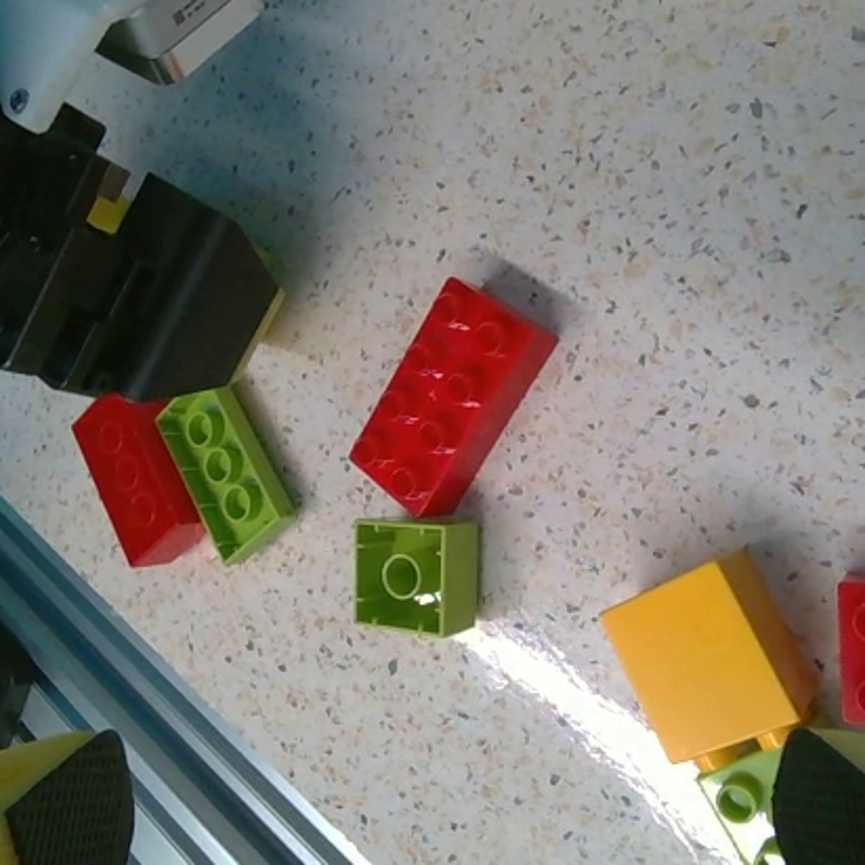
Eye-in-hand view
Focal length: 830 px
Measured at the fingertips, my distance to the red brick at <452, 395> is 5.8 inches.
